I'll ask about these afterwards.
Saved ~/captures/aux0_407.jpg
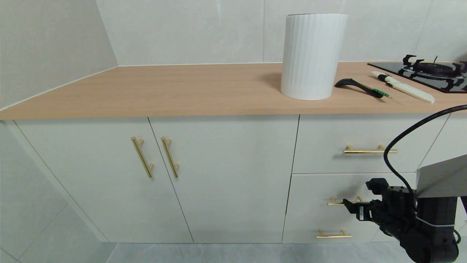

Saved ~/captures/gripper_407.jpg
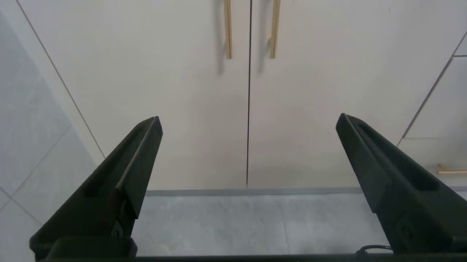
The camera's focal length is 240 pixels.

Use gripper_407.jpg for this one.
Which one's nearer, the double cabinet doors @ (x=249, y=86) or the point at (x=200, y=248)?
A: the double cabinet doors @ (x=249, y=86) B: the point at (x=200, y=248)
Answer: A: the double cabinet doors @ (x=249, y=86)
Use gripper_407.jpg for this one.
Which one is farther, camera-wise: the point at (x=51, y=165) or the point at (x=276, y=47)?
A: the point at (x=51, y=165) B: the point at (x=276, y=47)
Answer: A: the point at (x=51, y=165)
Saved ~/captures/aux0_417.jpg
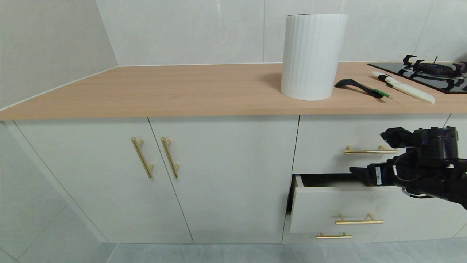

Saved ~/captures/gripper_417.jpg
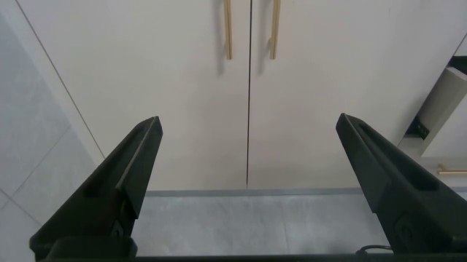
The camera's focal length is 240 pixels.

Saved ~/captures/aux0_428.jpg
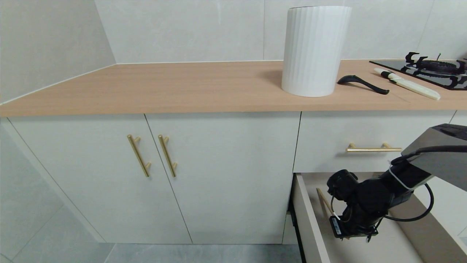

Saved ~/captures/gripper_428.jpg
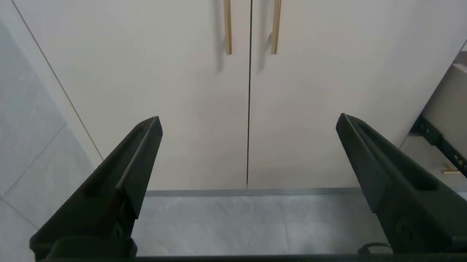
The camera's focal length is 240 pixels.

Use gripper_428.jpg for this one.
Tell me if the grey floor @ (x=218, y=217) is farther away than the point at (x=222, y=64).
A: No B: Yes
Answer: B: Yes
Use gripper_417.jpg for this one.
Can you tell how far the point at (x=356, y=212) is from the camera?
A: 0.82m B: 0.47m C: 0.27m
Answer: A: 0.82m
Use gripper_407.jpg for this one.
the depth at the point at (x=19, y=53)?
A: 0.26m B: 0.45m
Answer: B: 0.45m
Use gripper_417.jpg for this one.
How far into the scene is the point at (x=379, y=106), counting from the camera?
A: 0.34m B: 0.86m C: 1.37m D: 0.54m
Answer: D: 0.54m
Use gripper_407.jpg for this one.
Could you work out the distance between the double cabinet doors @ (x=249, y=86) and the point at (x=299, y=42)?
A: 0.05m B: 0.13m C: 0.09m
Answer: B: 0.13m
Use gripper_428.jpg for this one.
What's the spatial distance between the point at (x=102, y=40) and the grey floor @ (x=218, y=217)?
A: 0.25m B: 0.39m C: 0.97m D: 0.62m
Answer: D: 0.62m
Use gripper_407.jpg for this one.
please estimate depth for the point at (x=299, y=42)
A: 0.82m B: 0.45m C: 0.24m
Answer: B: 0.45m
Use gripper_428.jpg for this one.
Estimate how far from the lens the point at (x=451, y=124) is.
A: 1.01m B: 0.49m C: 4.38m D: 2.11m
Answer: B: 0.49m
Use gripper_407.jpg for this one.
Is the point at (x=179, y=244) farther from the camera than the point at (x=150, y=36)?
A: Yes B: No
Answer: A: Yes
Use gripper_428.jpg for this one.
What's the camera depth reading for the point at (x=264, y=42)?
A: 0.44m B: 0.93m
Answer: A: 0.44m
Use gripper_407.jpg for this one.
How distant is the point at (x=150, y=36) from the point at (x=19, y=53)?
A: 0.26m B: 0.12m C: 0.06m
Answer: A: 0.26m
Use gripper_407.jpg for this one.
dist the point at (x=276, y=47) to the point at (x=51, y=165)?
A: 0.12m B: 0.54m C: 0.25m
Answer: B: 0.54m
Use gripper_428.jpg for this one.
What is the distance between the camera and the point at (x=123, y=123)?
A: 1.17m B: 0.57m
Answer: B: 0.57m
